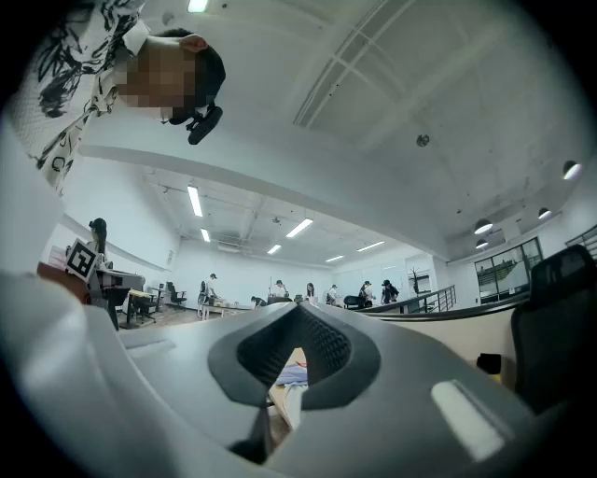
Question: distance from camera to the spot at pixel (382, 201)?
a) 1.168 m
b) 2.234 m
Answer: b

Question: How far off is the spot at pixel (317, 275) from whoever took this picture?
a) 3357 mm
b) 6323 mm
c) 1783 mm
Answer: b

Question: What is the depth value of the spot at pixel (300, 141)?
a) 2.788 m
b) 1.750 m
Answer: b

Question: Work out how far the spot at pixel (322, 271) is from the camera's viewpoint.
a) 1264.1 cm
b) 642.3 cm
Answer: b

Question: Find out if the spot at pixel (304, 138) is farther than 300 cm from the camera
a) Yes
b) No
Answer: b

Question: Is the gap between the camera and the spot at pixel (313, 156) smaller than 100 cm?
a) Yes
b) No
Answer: b

